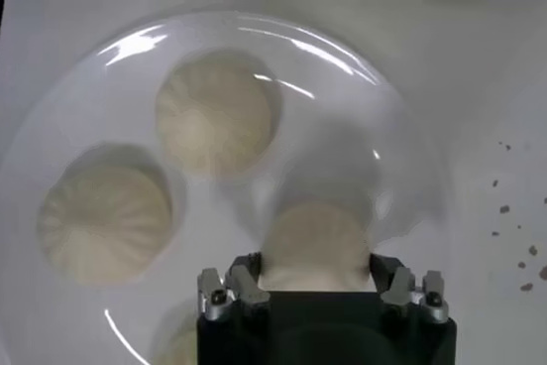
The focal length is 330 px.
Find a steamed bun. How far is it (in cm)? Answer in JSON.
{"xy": [103, 223], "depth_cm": 23.1}
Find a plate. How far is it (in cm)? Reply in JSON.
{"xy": [348, 155], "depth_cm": 24.9}
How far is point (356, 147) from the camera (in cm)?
24.8
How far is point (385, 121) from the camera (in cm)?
24.0
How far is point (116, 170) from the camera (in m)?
0.237
